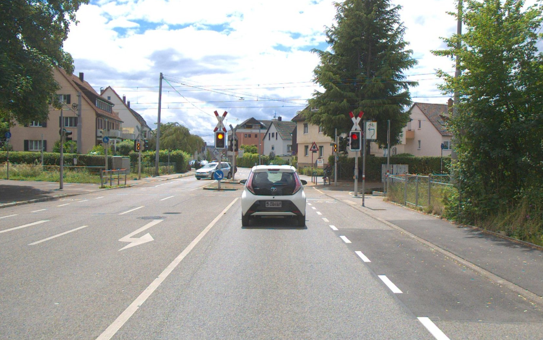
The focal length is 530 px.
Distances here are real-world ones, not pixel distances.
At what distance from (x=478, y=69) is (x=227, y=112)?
20.3 meters

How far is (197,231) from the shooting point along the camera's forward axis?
12.0 metres

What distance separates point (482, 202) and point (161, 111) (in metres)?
44.4

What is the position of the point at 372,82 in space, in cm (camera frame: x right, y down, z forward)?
(741, -617, 3855)

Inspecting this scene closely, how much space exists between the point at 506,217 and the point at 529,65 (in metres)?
3.44

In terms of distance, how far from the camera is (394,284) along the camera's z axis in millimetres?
6825

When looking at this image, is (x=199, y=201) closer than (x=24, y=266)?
No

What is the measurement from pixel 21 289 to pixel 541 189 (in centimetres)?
999

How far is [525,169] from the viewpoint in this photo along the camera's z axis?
1305 cm

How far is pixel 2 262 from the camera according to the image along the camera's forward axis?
814cm

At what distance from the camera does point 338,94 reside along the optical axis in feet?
126

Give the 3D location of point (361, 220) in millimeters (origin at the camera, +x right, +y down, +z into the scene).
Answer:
(2530, 1346, 14748)

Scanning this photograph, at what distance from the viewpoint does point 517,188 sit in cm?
1308

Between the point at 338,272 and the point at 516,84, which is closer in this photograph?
the point at 338,272

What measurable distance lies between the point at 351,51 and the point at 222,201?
75.1 feet

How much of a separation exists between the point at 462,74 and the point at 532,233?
221 inches

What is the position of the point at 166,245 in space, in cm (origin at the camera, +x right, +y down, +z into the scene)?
(-197, 135, 990)

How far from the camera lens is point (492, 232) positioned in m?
11.5

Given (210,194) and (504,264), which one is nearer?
(504,264)

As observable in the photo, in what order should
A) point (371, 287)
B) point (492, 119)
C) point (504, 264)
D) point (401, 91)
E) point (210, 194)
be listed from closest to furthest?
point (371, 287) < point (504, 264) < point (492, 119) < point (210, 194) < point (401, 91)

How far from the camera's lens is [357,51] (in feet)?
135

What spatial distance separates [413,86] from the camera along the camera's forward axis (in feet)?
133

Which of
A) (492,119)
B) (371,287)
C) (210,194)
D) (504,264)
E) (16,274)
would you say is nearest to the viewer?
(371,287)
